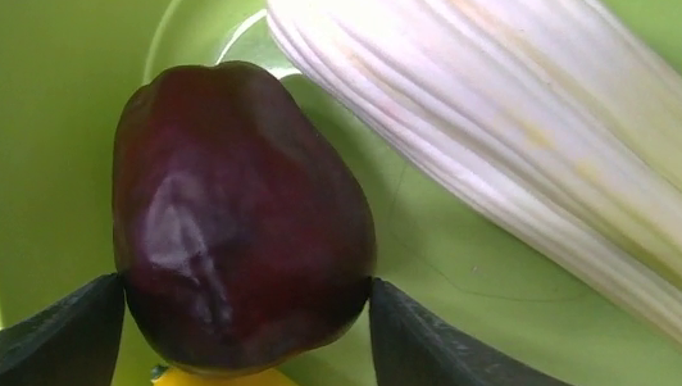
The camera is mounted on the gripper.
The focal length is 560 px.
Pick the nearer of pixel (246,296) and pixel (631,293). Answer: Pixel (246,296).
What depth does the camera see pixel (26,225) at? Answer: 0.135 metres.
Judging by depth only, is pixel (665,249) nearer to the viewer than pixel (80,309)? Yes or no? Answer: No.
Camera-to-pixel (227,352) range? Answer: 0.125 metres.
